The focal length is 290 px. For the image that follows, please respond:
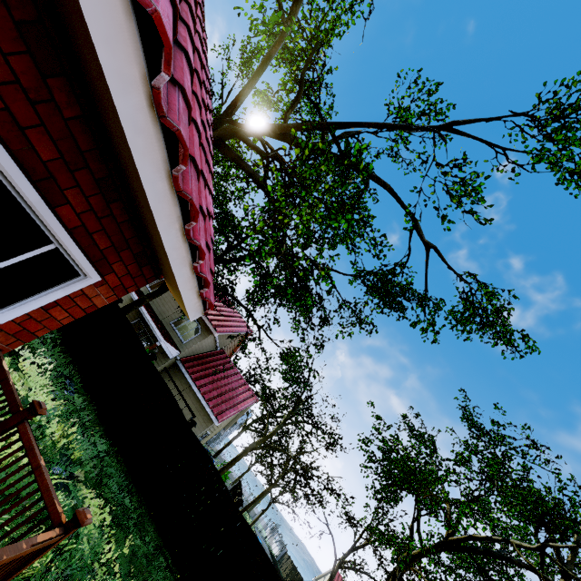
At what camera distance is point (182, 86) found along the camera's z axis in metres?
2.02

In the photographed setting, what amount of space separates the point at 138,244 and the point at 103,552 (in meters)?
6.56

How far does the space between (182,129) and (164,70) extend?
1.11 feet

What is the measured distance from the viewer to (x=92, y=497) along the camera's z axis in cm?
679

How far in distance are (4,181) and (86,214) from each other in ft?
1.90

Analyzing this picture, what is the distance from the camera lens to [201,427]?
19000 mm

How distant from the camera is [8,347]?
121 inches

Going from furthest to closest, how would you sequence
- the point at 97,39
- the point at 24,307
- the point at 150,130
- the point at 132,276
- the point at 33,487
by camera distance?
the point at 33,487 > the point at 132,276 > the point at 24,307 > the point at 150,130 > the point at 97,39

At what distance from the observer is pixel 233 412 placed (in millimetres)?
20328

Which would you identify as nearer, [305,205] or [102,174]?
[102,174]

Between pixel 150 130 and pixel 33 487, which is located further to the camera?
pixel 33 487

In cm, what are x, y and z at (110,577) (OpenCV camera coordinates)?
(-338, 538, 544)

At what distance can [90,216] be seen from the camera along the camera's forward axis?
2584 millimetres

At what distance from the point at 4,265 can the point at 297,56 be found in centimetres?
1912

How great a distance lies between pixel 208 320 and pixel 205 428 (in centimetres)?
719

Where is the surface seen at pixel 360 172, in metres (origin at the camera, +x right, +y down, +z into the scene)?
(2.14, -3.57, 8.82)

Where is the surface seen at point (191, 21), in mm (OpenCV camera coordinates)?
(-934, -2530, 2730)

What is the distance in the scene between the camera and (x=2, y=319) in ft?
9.03

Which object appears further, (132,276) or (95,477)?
(95,477)

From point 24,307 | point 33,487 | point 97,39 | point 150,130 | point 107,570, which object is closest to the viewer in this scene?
point 97,39

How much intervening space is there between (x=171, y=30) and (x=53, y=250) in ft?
7.01

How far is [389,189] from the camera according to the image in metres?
17.3

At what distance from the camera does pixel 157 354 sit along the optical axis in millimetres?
19859
